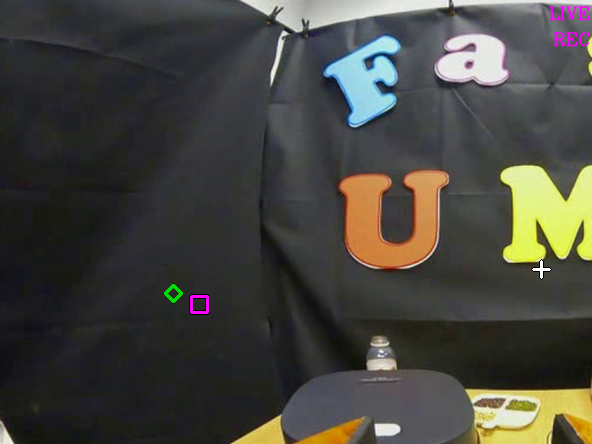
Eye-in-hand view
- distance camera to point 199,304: 97.8 cm
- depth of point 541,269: 75.7 cm
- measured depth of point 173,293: 93.7 cm
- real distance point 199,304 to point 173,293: 8.5 cm
